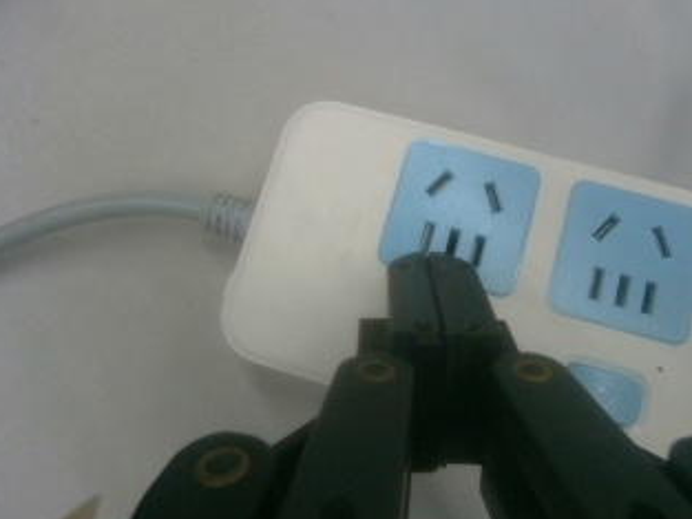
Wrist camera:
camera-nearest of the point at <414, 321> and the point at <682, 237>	the point at <414, 321>
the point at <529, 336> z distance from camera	11.1 centimetres
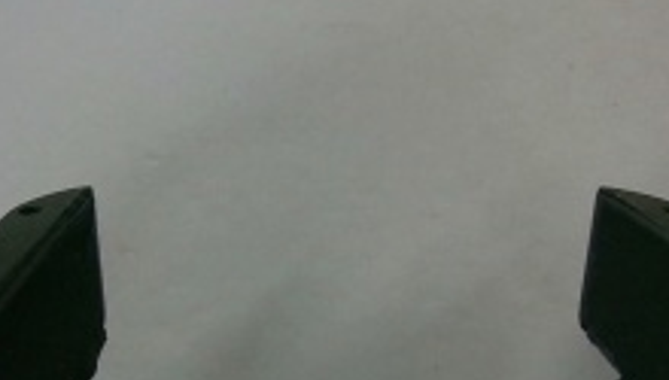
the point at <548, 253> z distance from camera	13.1 centimetres
